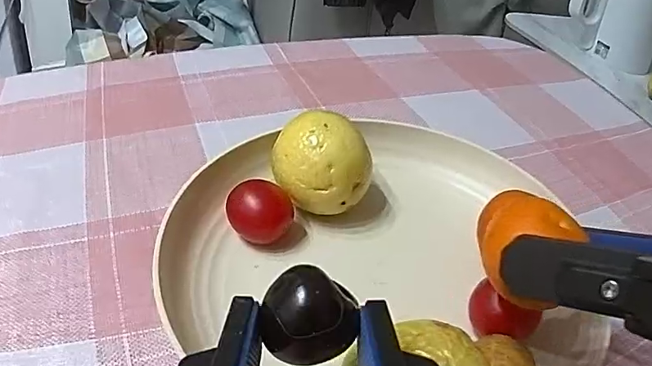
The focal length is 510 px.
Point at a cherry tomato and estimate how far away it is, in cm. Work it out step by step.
Position in the image: (258, 210)
Edges: (238, 183), (284, 243)
Apparent span = √((284 − 238)² + (243 − 183)²) = 76 px
True span ≈ 3.4 cm
Depth = focal length × true span / apparent span = 510 × 3.4 / 76 = 22.8 cm
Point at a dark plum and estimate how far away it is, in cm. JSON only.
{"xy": [309, 323], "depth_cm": 10.7}
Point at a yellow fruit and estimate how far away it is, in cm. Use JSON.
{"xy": [321, 161], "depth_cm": 22.4}
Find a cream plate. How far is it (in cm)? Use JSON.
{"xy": [403, 243], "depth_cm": 23.9}
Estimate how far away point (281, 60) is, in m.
0.399
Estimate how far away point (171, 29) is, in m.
1.308
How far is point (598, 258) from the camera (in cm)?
12.2
